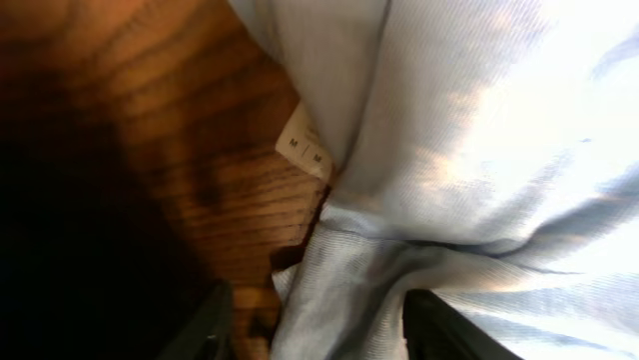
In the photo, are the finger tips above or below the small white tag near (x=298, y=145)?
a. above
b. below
b.
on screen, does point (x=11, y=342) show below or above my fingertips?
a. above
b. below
b.
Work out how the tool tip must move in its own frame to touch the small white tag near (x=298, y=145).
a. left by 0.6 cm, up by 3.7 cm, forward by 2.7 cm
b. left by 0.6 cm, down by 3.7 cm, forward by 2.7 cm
a.
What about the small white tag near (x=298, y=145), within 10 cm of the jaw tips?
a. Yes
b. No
a.
